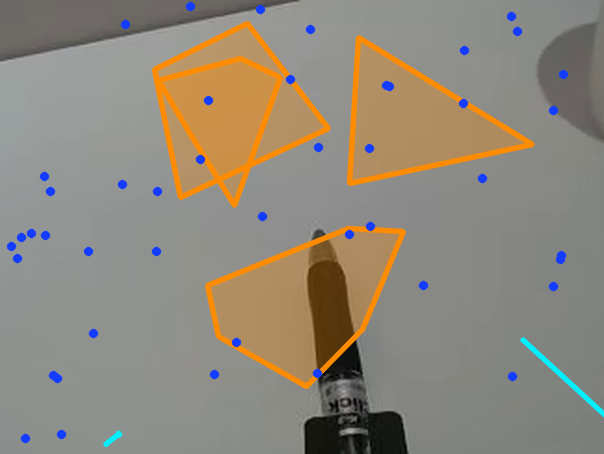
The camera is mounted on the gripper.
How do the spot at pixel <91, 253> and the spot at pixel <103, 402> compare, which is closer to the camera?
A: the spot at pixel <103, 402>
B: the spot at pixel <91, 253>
A
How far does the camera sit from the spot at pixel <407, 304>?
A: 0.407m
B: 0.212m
B
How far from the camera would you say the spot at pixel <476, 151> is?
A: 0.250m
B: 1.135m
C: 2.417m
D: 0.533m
A
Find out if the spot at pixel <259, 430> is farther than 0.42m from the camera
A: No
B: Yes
A
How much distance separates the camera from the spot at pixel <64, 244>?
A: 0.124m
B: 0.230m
B
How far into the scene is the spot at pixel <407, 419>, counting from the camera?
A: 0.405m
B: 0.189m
B
